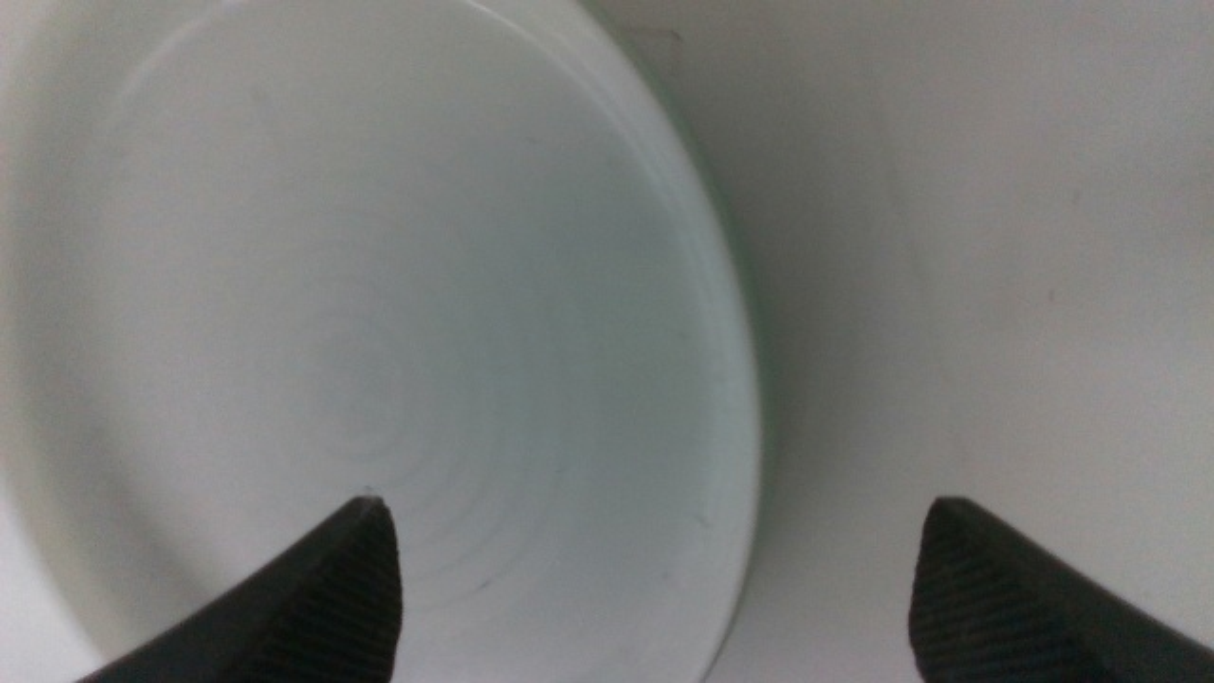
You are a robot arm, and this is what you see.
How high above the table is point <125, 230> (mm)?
15
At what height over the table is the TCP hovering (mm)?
64
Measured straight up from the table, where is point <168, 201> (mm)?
15
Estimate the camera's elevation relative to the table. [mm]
172
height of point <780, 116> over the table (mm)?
0
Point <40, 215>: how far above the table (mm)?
16
